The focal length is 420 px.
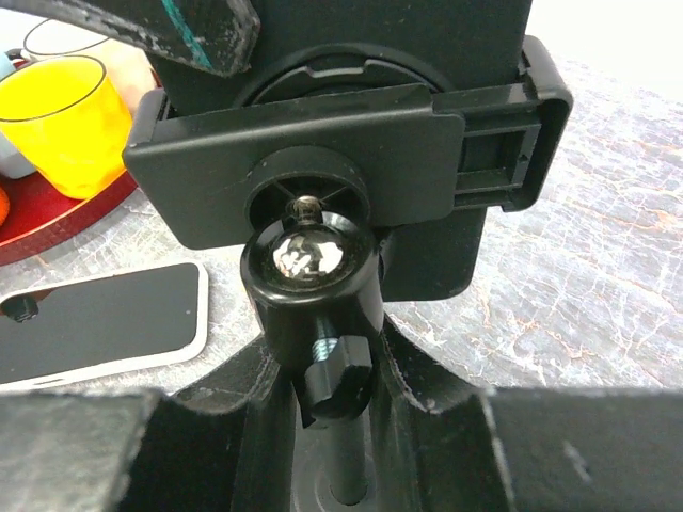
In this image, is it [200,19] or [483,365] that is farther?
[483,365]

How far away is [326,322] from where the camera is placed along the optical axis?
80 millimetres

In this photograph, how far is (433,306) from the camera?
0.273 meters

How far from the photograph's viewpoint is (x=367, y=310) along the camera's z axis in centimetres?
8.5

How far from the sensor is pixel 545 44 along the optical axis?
1.460 ft

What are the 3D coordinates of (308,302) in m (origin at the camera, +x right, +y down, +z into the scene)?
(-0.006, 0.008, 0.076)

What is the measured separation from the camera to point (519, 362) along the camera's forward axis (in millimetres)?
246

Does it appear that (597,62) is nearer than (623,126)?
No

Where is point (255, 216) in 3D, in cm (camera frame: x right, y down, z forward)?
(-1.8, -0.9, 9.1)

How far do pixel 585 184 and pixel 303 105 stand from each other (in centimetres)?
31.2

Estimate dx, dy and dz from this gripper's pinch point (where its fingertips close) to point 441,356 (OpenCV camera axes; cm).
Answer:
(6.3, 4.0, 10.3)

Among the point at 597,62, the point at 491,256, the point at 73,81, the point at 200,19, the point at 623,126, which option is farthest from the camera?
the point at 597,62

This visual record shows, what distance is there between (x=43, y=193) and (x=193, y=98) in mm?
361

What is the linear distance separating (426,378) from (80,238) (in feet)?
1.125

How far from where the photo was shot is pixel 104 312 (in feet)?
0.917

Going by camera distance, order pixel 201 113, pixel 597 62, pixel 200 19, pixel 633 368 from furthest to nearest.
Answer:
pixel 597 62 > pixel 633 368 > pixel 201 113 > pixel 200 19

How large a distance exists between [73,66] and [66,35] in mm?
61

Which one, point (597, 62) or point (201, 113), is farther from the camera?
point (597, 62)

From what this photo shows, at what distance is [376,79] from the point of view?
85 mm

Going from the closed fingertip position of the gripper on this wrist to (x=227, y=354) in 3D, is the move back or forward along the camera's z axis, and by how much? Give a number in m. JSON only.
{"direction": "forward", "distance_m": 0.116}

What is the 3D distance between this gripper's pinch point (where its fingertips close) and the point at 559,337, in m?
0.173

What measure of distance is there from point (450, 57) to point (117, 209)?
342 millimetres

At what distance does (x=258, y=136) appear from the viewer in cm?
8.3

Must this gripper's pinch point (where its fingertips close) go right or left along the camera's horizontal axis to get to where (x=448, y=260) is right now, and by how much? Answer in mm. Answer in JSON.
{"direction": "right", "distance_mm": 36}

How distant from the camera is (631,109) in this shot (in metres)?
0.371

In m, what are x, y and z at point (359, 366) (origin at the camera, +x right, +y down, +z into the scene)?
(0.004, 0.022, 0.083)

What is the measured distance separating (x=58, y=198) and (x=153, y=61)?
34.7 centimetres
